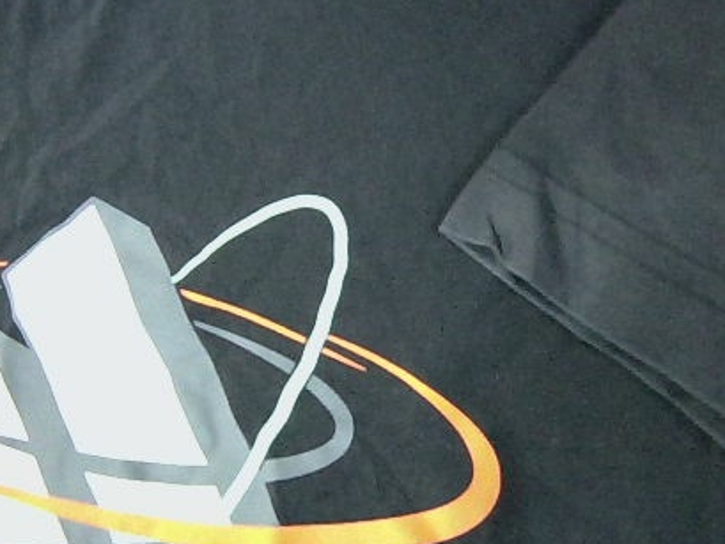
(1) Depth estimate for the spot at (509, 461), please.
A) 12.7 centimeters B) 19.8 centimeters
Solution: B
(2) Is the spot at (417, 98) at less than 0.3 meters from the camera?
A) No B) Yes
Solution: B
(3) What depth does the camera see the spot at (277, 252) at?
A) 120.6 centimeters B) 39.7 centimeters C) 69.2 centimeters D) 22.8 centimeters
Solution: D
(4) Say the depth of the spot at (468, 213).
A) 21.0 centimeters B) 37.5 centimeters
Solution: A
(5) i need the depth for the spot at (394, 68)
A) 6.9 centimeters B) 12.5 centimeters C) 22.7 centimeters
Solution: C
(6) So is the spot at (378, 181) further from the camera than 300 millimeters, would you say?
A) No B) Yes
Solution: A
